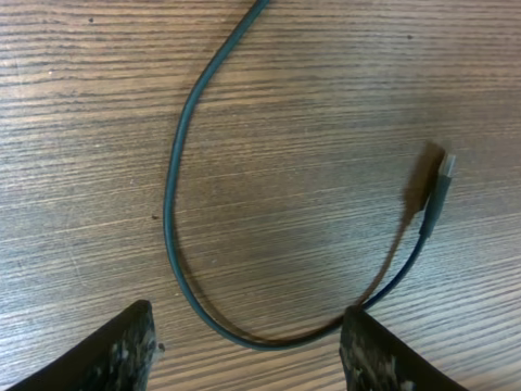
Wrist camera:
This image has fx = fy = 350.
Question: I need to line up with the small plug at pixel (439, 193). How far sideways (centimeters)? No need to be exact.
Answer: Right 11 centimeters

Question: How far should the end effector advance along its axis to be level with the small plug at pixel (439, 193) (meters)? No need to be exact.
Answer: Approx. 0.11 meters

